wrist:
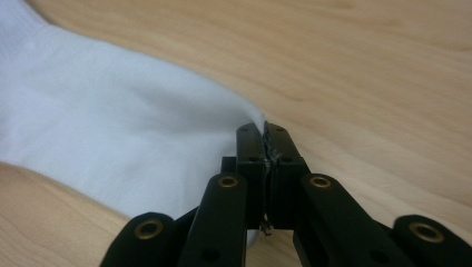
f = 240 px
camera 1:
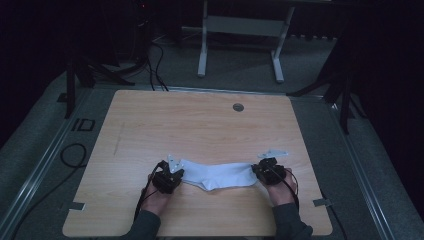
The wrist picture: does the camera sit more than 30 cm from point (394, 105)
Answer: no
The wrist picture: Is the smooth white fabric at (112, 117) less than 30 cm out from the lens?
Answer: yes
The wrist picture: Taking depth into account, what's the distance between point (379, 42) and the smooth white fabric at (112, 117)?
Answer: approx. 18.3 cm
